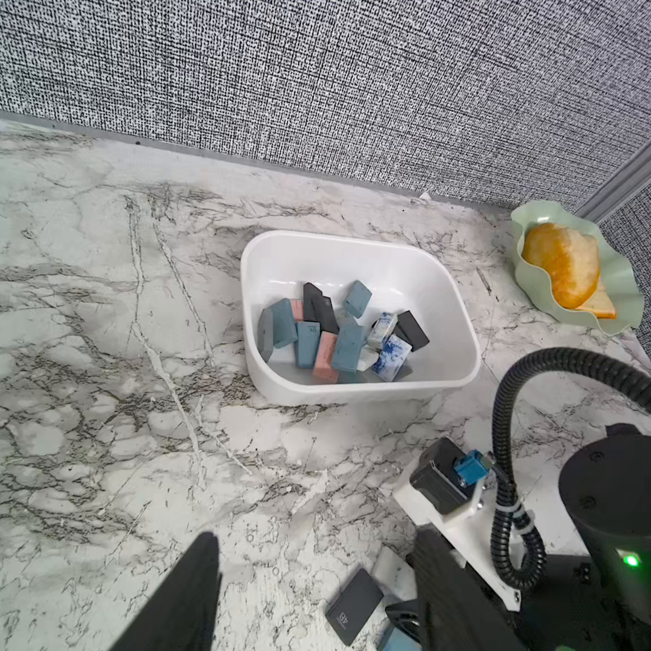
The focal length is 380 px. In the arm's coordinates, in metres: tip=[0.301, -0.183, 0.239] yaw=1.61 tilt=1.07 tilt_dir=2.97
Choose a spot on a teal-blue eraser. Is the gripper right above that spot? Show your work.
Teal-blue eraser: pixel (285, 334)
Where the gripper would land: (202, 577)
Error right in the image ≈ 0.049 m
Error up in the image ≈ 0.190 m
Image right, in the arm's axes = (cos(yaw), sin(yaw)) = (cos(1.61), sin(1.61)) = (-0.039, 0.999)
Image up, in the arm's axes = (-sin(yaw), cos(yaw)) = (-0.999, -0.039)
Move = error right × image right + error up × image up = 0.049 × (-0.039, 0.999) + 0.190 × (-0.999, -0.039) = (-0.192, 0.042) m
New position = tip + move = (0.301, -0.183) + (-0.192, 0.042) = (0.109, -0.141) m
Length of the move = √((-0.192)² + 0.042²) = 0.197 m
Lined up (within 0.02 m)? 0.197 ≥ 0.02, so no
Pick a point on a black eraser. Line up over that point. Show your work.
Black eraser: pixel (352, 608)
Where the gripper would land: (202, 577)
Error right in the image ≈ 0.114 m
Error up in the image ≈ -0.018 m
Image right, in the arm's axes = (cos(yaw), sin(yaw)) = (cos(1.61), sin(1.61)) = (-0.039, 0.999)
Image up, in the arm's axes = (-sin(yaw), cos(yaw)) = (-0.999, -0.039)
Move = error right × image right + error up × image up = 0.114 × (-0.039, 0.999) + (-0.018) × (-0.999, -0.039) = (0.014, 0.115) m
New position = tip + move = (0.301, -0.183) + (0.014, 0.115) = (0.315, -0.068) m
Length of the move = √(0.014² + 0.115²) = 0.116 m
Lined up before moving (within 0.02 m)? 0.116 ≥ 0.02, so no
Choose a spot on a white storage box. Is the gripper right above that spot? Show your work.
White storage box: pixel (406, 278)
Where the gripper would land: (202, 577)
Error right in the image ≈ 0.192 m
Error up in the image ≈ 0.286 m
Image right, in the arm's axes = (cos(yaw), sin(yaw)) = (cos(1.61), sin(1.61)) = (-0.039, 0.999)
Image up, in the arm's axes = (-sin(yaw), cos(yaw)) = (-0.999, -0.039)
Move = error right × image right + error up × image up = 0.192 × (-0.039, 0.999) + 0.286 × (-0.999, -0.039) = (-0.293, 0.181) m
New position = tip + move = (0.301, -0.183) + (-0.293, 0.181) = (0.008, -0.002) m
Length of the move = √((-0.293)² + 0.181²) = 0.344 m
Lined up (within 0.02 m)? 0.344 ≥ 0.02, so no
